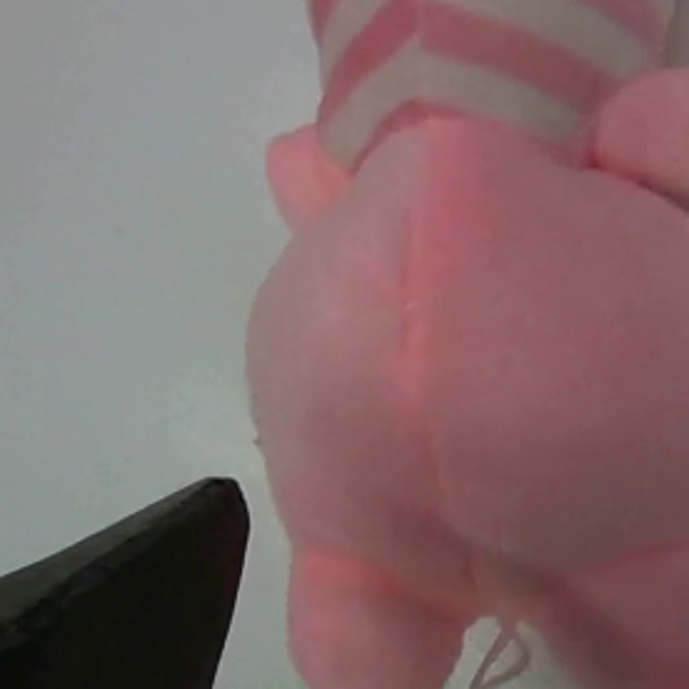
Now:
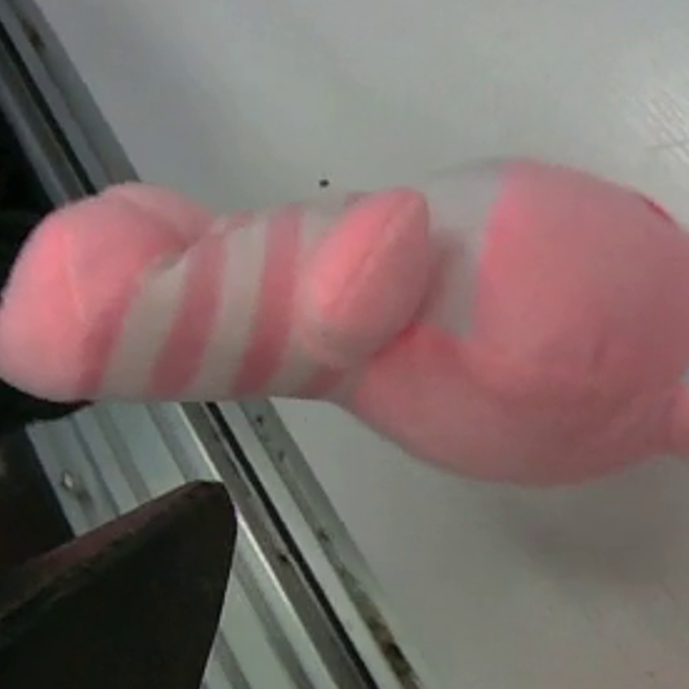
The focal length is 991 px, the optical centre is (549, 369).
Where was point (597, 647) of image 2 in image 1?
out of view
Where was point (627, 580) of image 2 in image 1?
out of view
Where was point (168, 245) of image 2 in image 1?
moved
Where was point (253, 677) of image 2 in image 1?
out of view
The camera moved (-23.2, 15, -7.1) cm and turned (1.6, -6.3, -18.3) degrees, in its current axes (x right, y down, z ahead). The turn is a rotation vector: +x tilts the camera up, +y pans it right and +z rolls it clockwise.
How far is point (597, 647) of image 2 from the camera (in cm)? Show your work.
Same point in image 1: out of view, so can't triangulate
Depth by eye: about 38.3 cm
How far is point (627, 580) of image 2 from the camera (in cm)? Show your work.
Same point in image 1: out of view, so can't triangulate
Depth by eye: about 38.2 cm
